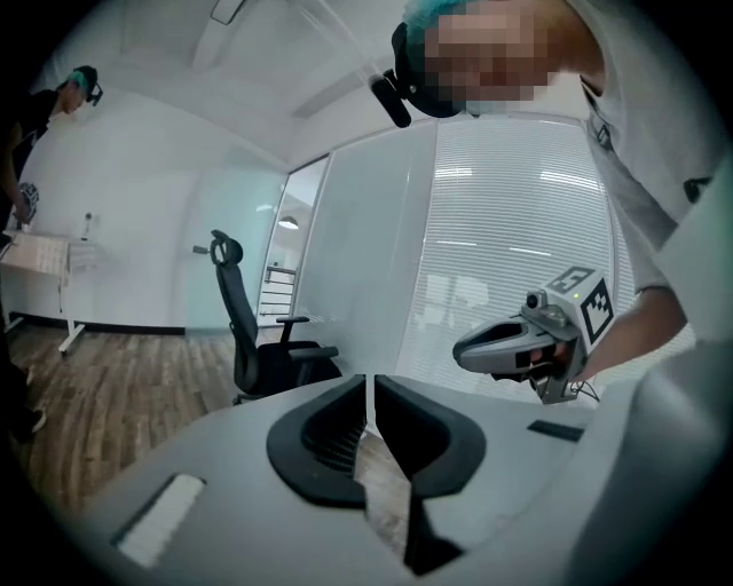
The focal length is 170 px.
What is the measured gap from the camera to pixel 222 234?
0.642 metres

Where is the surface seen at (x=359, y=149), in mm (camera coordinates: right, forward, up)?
(-87, 1418, 1389)

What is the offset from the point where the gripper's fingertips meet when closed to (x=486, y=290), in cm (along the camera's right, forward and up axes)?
(61.1, 69.5, 5.6)

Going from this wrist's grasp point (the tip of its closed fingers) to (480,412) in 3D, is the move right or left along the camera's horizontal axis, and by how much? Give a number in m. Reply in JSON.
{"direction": "right", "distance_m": 0.036}

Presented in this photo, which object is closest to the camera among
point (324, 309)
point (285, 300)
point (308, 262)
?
point (324, 309)

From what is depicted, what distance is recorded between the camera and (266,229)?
7.002ft

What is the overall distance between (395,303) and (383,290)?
0.130 metres

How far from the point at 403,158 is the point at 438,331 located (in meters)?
1.284

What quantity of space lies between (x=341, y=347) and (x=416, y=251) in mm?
887

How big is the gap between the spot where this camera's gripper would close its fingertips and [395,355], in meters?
1.018

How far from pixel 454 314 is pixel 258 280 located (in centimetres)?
241.6

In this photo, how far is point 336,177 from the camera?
1541 mm

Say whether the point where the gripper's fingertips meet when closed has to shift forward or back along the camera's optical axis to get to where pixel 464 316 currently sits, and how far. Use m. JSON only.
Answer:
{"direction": "forward", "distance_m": 0.744}

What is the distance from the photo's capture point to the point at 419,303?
99.7cm

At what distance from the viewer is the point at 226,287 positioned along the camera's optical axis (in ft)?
1.896

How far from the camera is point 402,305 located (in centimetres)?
105.9

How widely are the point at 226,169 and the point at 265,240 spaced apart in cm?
106.5

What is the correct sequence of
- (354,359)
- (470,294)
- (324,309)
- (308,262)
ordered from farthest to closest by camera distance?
1. (308,262)
2. (324,309)
3. (354,359)
4. (470,294)

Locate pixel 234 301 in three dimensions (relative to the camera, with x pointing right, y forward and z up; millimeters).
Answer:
(-561, 621, -46)

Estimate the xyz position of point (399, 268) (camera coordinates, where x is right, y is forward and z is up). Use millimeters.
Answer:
(200, 1095, 144)

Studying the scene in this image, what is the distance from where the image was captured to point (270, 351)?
1.053 metres

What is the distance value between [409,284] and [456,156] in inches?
37.18

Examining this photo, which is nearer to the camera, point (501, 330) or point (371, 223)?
point (501, 330)

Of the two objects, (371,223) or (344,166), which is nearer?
(371,223)

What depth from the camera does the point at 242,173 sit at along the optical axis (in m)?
1.658

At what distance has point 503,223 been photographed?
768 mm

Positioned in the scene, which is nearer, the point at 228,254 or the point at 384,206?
the point at 228,254
